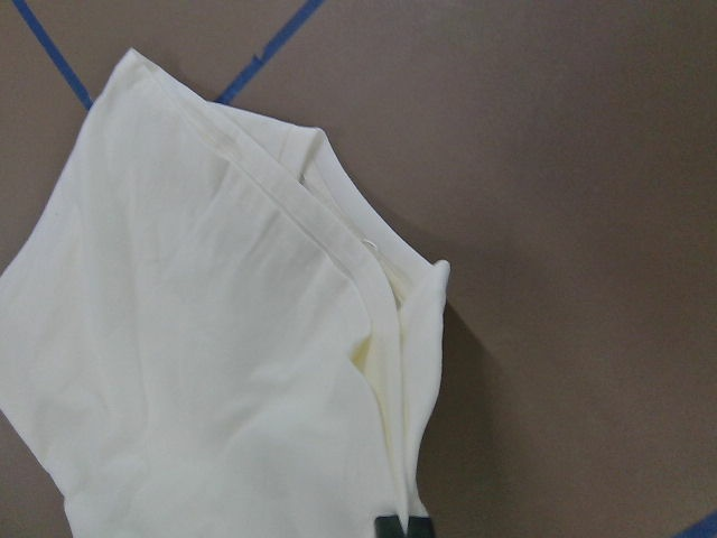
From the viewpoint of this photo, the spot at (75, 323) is 0.419 metres away.
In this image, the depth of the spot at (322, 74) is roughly 0.358 metres.
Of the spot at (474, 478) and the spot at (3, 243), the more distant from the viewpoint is the spot at (3, 243).
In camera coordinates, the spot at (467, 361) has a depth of 0.319 metres.
